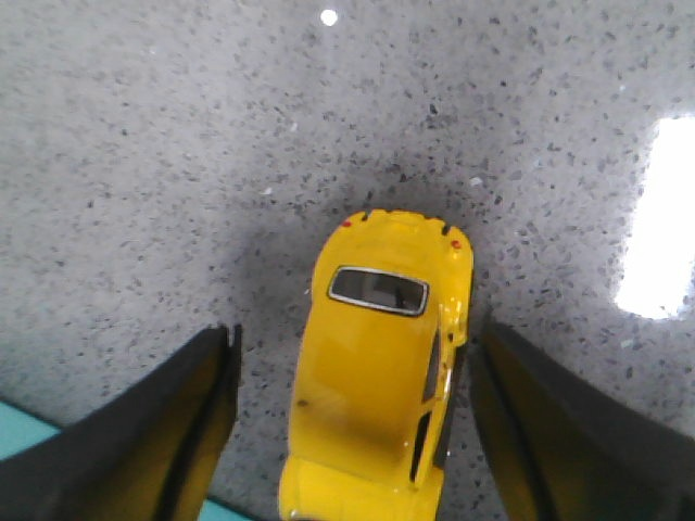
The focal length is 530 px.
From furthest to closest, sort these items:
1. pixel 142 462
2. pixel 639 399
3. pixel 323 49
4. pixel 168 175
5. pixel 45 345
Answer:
pixel 45 345 > pixel 168 175 > pixel 323 49 > pixel 639 399 > pixel 142 462

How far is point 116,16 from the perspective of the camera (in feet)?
0.682

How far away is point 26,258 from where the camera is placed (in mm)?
227

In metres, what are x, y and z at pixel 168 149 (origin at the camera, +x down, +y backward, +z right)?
(-0.033, -0.202, -0.068)

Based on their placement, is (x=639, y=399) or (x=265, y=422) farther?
(x=265, y=422)

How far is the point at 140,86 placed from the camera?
20.5 centimetres

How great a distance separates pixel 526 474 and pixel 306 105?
0.133m

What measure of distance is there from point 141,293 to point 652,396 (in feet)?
0.579

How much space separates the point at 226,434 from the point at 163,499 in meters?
0.029

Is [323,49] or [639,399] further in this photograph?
[323,49]

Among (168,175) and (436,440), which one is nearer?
(436,440)

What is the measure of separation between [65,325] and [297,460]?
0.139 meters

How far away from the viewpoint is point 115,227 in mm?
211

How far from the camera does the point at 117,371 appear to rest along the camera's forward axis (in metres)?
0.213

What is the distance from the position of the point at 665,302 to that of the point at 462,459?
76mm

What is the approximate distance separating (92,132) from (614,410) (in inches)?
8.10

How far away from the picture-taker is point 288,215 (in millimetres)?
186

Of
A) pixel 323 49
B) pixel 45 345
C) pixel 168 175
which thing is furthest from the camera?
pixel 45 345

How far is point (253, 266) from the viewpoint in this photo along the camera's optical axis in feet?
0.628

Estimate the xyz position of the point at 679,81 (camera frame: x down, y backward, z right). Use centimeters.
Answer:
(-4.2, -14.6, 9.0)

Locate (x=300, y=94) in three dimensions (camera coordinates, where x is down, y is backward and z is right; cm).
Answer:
(-4.9, -18.3, -1.7)

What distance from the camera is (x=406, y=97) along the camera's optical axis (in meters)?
0.171

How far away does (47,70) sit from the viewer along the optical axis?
0.220m
